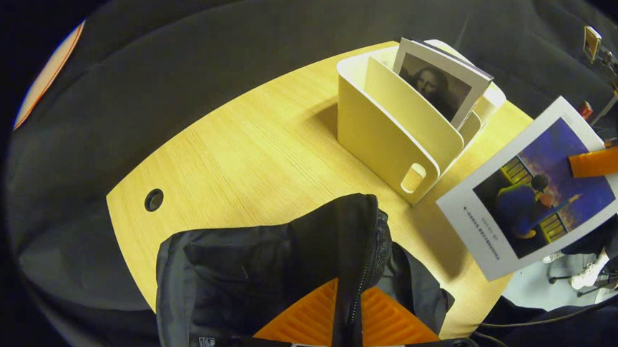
Depth of the surface at (519, 296) from the viewer? 703 millimeters
Depth of the cream bookshelf at (400, 127) from the viewer? 290 millimeters
Depth of the surface at (434, 68) from the viewer? 295 millimeters
Depth of the wooden table at (247, 148) from the viewer? 493 millimeters
Depth of the black schoolbag at (261, 270) from the viewer? 311 millimeters
